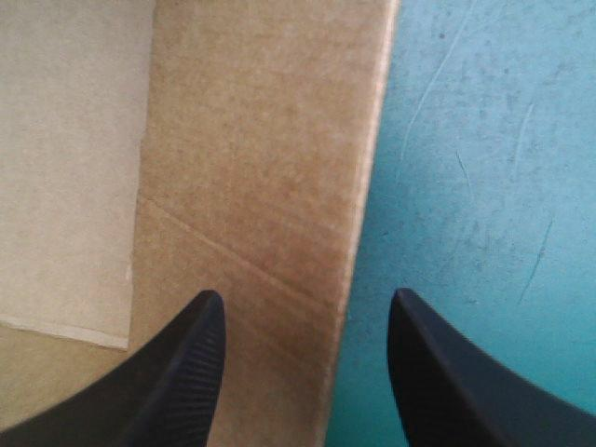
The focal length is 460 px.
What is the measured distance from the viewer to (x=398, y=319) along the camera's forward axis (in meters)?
0.11

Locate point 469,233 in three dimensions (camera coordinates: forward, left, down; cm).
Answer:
(20.9, -7.8, 1.4)

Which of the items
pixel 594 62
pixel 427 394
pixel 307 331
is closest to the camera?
pixel 427 394

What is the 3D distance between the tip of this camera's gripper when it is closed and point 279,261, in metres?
0.02

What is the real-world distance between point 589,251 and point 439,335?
0.487 feet

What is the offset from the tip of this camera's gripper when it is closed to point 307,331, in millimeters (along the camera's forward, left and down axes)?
(-9, -1, 0)

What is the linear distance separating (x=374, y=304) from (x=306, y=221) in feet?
0.40

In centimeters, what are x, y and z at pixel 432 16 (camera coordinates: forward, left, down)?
(19.8, -5.8, -7.9)

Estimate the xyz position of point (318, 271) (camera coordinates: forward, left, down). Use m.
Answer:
(0.110, -0.005, 0.017)

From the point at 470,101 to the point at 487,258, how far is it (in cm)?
7.1

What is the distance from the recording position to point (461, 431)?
0.235 ft

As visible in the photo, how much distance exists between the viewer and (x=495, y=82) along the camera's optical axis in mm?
198

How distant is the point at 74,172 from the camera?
0.23 meters

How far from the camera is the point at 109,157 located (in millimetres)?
227

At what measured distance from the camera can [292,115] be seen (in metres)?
0.12

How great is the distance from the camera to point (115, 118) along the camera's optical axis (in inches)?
8.80

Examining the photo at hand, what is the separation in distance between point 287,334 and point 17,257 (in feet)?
0.62

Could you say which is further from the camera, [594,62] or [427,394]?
[594,62]

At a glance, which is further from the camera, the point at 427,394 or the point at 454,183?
the point at 454,183

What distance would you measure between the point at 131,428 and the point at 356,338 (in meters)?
0.17

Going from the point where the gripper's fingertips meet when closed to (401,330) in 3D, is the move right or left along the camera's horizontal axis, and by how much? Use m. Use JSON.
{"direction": "right", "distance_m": 0.023}

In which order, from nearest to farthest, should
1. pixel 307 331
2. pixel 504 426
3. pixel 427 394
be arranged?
pixel 504 426
pixel 427 394
pixel 307 331

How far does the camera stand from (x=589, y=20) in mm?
190

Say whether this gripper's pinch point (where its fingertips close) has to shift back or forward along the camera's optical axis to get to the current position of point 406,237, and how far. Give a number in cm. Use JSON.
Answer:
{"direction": "forward", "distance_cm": 9.2}

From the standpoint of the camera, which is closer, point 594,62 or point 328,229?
point 328,229

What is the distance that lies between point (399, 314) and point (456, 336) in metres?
0.02

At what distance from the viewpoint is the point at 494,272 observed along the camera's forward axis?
211 millimetres
